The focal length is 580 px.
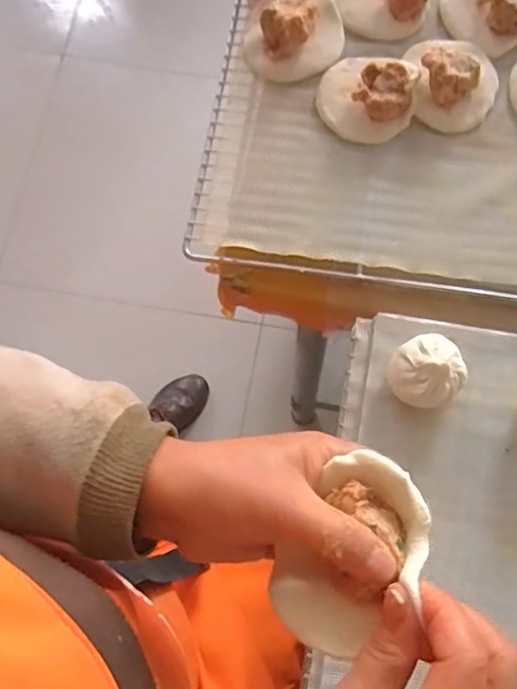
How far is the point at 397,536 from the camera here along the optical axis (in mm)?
241

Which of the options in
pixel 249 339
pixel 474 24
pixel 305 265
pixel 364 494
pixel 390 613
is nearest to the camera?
pixel 390 613

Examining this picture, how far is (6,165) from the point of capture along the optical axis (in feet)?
5.40

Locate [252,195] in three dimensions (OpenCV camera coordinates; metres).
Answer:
(-0.004, -0.127, 0.527)

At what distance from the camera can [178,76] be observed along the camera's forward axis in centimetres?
157.3

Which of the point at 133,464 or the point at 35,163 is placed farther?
the point at 35,163

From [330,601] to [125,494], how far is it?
10.3 cm

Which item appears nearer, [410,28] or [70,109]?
[410,28]

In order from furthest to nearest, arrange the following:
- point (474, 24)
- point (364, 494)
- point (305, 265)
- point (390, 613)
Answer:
point (474, 24) → point (305, 265) → point (364, 494) → point (390, 613)

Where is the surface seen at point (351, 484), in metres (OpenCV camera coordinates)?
(0.042, 0.063, 0.252)

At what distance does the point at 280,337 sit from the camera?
132.9 cm

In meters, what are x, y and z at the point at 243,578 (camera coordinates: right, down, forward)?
(-0.015, 0.224, 0.536)

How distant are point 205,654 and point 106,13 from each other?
5.506ft

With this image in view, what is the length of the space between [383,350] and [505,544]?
0.17 m

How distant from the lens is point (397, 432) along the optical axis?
427 millimetres

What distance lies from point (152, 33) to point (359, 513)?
5.435ft

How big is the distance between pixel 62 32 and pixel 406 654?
70.53 inches

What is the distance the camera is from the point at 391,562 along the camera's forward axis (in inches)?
9.19

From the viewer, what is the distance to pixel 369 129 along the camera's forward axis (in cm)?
53.1

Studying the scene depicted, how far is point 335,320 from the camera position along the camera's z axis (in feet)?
1.70

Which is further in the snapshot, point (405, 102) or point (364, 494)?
point (405, 102)

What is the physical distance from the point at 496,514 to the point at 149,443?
27.4 cm

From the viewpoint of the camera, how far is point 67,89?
161.1cm
